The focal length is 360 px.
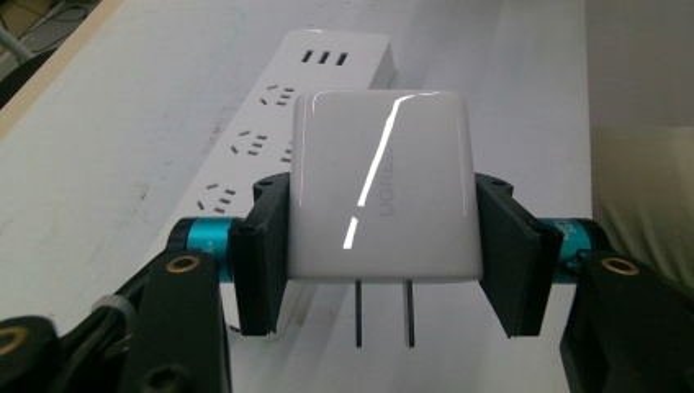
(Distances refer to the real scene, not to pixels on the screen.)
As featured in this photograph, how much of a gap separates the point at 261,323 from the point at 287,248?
0.068 ft

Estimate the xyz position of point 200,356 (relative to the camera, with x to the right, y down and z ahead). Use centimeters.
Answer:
(-2.1, 2.2, 5.0)

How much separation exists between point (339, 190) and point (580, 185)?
0.169 meters

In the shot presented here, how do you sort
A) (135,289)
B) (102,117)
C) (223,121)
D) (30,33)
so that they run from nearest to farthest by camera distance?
(135,289) → (223,121) → (102,117) → (30,33)

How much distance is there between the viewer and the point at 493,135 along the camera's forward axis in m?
0.228

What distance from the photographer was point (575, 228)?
82 mm

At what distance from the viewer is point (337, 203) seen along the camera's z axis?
0.310ft

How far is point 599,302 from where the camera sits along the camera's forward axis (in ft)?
0.206

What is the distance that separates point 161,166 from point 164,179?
1.5 centimetres

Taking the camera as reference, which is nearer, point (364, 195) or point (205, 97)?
point (364, 195)

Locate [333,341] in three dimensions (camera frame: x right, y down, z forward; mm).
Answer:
(-7, 76, 187)

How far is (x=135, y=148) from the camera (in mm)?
298

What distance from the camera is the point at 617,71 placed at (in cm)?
98.3

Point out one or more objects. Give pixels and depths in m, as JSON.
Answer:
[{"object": "charger", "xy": [380, 189], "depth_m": 0.095}, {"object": "power strip", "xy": [270, 123], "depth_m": 0.234}]

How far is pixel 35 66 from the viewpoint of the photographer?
87.7 cm

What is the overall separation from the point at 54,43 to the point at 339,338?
7.388ft

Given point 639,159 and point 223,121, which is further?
point 639,159

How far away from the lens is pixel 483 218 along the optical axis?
93 mm
